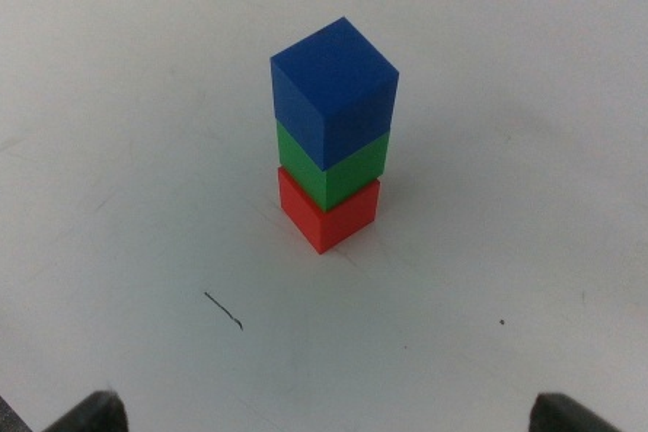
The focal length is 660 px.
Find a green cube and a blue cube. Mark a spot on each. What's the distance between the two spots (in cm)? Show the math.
Green cube: pixel (329, 184), depth ≈ 39.1 cm
Blue cube: pixel (337, 77), depth ≈ 34.6 cm
Offset across the image ≈ 5.0 cm
Depth offset = 39.1 - 34.6 = 4.5 cm
Distance = sqrt(offset across the image^2 + depth offset^2) = sqrt(5.0^2 + 4.5^2) = 6.7 cm
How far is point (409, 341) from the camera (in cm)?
43.5
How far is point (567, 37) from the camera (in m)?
0.552
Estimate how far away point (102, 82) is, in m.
0.543
